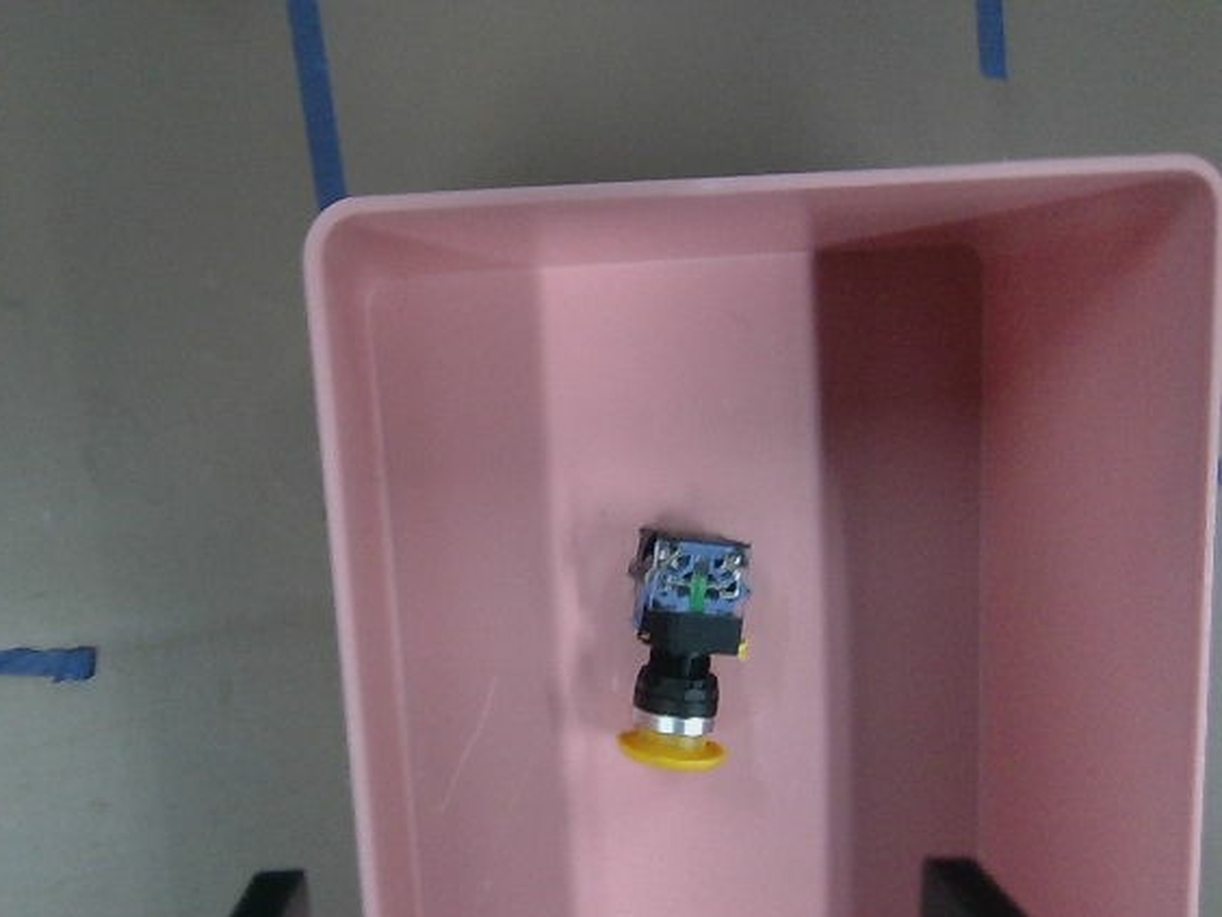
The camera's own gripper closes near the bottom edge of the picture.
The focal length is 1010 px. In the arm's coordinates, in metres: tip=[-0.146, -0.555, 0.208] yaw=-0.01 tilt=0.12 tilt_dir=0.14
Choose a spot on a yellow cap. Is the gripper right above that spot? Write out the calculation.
Yellow cap: at (655, 748)
Where the gripper would land: (503, 633)
Error right in the picture: about 0.048 m
Error up in the picture: about -0.037 m
Picture right, in the arm's axes = (cos(yaw), sin(yaw)) = (cos(-0.01), sin(-0.01)) = (1.000, -0.010)
Picture up, in the arm's axes = (-sin(yaw), cos(yaw)) = (0.010, 1.000)
Move = error right * picture right + error up * picture up = 0.048 * (1.000, -0.010) + (-0.037) * (0.010, 1.000) = (0.048, -0.037) m
New position = tip + move = (-0.146, -0.555) + (0.048, -0.037) = (-0.098, -0.592) m
Distance to move = sqrt(0.048^2 + (-0.037)^2) = 0.061 m
Lined up (within 0.02 m)? 0.061 >= 0.02, so no
